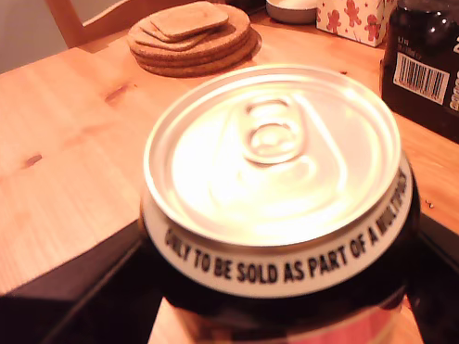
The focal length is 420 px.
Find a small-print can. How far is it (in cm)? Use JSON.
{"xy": [281, 205], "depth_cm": 7.4}
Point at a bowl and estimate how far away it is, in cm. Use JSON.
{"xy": [291, 3], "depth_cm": 71.4}
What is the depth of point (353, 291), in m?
0.07
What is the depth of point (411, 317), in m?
0.28
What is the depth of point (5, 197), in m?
0.41
